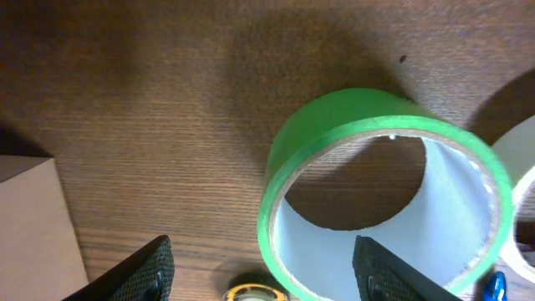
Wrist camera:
The hand is nearer to either the green tape roll located at <445, 234> or the white tape roll located at <513, 147>, and that one is the green tape roll.
